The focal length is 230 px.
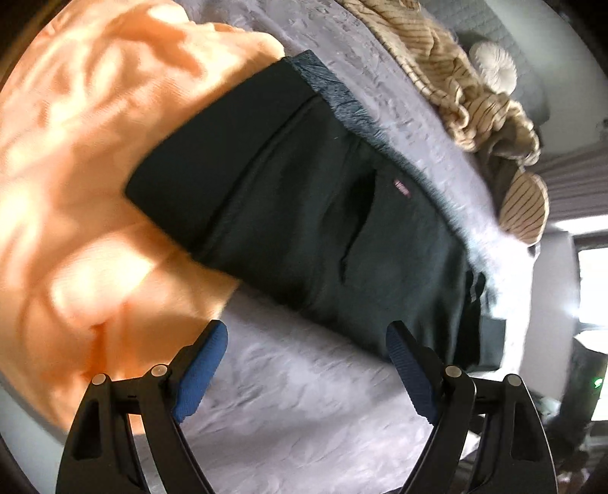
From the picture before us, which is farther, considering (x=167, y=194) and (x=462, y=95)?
(x=462, y=95)

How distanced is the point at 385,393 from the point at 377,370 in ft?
0.105

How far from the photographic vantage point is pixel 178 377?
66 millimetres

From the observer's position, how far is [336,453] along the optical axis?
154 mm

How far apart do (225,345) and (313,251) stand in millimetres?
71

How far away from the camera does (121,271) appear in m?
0.082

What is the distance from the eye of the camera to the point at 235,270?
4.30 inches

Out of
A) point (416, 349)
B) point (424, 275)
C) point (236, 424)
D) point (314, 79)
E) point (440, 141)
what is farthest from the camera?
point (440, 141)

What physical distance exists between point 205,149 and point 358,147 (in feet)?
0.377

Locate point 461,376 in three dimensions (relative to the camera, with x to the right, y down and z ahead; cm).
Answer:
(5.6, 4.2, 6.3)

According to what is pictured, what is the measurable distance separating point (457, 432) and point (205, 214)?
4.99 inches

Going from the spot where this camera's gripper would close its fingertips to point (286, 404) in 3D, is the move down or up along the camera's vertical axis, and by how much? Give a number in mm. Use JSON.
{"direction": "down", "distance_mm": 65}

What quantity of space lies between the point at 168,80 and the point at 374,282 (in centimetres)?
19.4

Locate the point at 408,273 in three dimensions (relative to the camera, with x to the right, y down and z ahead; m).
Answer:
(0.087, 0.012, 0.187)

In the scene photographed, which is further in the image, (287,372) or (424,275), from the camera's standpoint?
(424,275)

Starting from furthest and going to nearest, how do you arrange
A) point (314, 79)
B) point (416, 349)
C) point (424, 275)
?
point (424, 275), point (314, 79), point (416, 349)

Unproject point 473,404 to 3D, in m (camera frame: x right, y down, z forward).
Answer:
(0.053, 0.046, 0.049)

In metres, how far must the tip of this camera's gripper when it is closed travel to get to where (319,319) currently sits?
0.010

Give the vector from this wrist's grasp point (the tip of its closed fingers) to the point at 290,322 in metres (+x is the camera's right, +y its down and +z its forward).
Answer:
(-0.010, 0.006, 0.015)

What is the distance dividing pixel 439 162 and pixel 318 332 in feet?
0.929

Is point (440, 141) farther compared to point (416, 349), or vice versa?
point (440, 141)

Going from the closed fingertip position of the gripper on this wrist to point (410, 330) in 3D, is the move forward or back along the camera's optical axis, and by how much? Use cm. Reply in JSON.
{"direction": "forward", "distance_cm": 5.5}

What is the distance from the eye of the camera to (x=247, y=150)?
11.9 centimetres

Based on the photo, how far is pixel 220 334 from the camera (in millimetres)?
104

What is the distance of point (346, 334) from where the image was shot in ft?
0.482

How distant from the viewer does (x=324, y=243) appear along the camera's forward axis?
0.142 meters

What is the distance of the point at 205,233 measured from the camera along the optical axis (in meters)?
0.099
